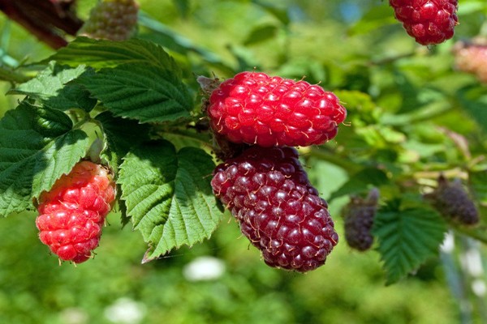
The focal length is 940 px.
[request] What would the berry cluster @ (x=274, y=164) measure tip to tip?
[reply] It measures roughly 0.054 meters.
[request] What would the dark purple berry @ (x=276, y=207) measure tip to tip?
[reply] It measures roughly 0.037 meters.
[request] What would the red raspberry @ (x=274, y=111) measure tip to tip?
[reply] It measures roughly 0.037 meters.
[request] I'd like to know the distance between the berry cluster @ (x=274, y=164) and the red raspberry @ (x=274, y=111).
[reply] Roughly 0.015 meters.
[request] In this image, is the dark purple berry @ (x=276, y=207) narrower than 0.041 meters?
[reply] yep
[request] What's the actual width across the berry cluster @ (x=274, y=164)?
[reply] I'd say 0.035 meters.
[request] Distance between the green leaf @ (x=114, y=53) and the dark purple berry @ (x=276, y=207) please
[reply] approx 0.073 meters
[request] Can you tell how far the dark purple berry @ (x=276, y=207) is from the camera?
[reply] Maybe 0.249 meters.
